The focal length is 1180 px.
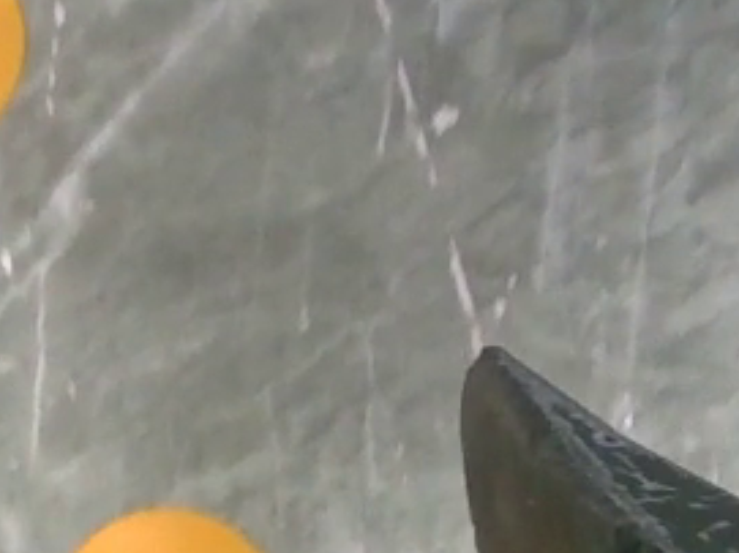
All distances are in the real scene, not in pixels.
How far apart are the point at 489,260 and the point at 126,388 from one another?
0.118 metres

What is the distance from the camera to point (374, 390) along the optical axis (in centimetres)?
36.1

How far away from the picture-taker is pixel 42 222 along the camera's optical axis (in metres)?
0.366

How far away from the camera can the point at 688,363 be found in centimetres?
36.0

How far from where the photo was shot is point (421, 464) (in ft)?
1.177

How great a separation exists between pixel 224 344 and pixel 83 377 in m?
0.046

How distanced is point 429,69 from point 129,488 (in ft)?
0.523

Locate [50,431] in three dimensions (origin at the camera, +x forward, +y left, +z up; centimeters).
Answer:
(36.1, 10.0, -4.8)

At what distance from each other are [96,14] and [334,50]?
0.256 ft

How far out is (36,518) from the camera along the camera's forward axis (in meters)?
0.359

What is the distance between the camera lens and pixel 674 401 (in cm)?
35.9

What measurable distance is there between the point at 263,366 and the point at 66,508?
7.5 centimetres

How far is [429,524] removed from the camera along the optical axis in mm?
357

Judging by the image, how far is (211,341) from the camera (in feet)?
1.189

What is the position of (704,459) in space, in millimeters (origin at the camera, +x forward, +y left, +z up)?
(358, -97, -53)

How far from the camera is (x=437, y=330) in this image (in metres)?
0.362

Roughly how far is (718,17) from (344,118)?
0.118 meters

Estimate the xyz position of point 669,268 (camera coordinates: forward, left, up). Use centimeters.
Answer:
(36.2, -8.9, 0.3)
